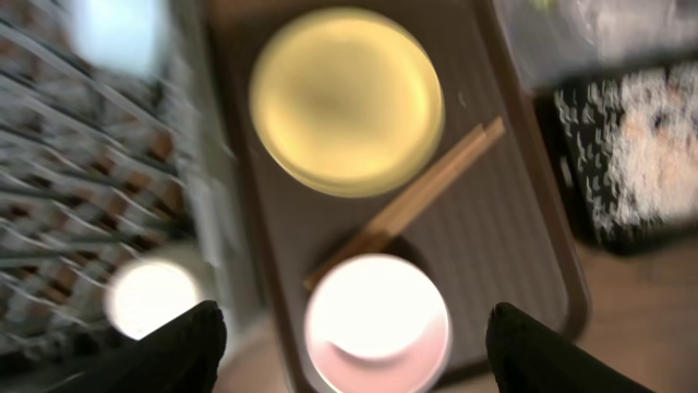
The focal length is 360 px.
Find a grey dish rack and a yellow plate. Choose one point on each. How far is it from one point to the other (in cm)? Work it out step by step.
Grey dish rack: at (120, 180), depth ~ 32.9 cm
Yellow plate: at (347, 99), depth ~ 36.3 cm
Offset in the image plane ~ 22.8 cm
Depth offset = 36.3 - 32.9 = 3.4 cm
Distance = sqrt(offset in the image plane**2 + depth offset**2) = sqrt(22.8**2 + 3.4**2) = 23.1 cm
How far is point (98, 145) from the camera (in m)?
0.331
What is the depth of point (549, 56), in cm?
38.0
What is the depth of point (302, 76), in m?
0.362
